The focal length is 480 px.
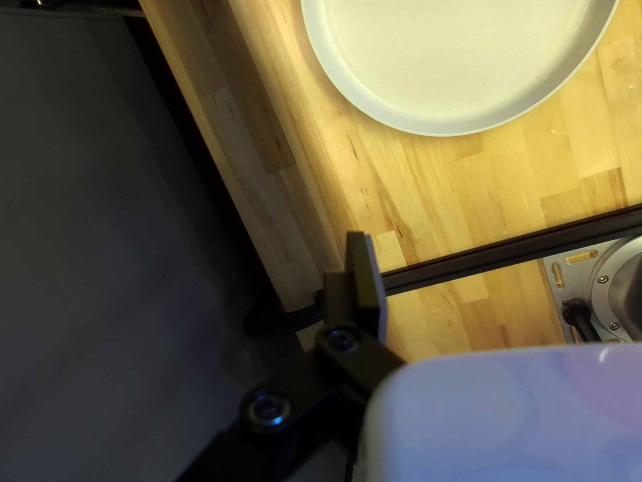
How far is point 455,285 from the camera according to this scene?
20.06 inches

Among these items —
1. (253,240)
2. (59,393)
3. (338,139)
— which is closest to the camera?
(59,393)

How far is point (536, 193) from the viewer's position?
0.459 m

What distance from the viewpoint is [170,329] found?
48.6 cm

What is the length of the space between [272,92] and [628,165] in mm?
333

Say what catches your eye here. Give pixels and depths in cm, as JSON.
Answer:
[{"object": "white plate", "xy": [461, 72], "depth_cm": 42.9}]

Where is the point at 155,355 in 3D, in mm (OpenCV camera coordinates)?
(-160, 110, 453)

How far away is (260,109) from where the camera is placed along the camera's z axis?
47.5 centimetres

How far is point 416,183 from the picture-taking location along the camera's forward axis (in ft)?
1.560

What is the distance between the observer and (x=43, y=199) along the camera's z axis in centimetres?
40.7

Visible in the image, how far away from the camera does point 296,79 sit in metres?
0.458

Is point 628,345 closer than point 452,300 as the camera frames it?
Yes

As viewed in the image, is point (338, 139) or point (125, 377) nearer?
point (125, 377)

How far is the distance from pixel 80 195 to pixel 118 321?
12.5 cm

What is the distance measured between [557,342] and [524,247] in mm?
122

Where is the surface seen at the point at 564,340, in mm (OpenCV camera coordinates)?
(259, 106, 511)

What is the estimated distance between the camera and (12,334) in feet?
1.108

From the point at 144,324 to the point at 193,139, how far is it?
201 millimetres
